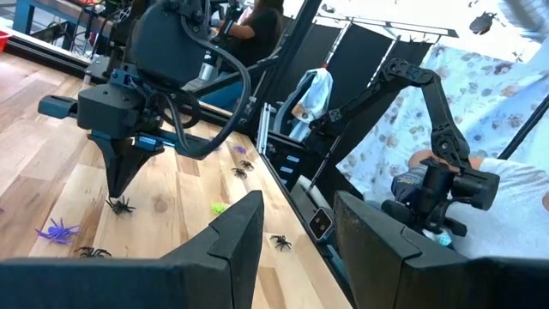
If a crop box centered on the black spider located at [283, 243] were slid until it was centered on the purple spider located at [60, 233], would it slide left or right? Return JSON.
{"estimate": "left"}

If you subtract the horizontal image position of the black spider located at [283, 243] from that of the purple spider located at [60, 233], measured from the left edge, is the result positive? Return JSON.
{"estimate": "no"}

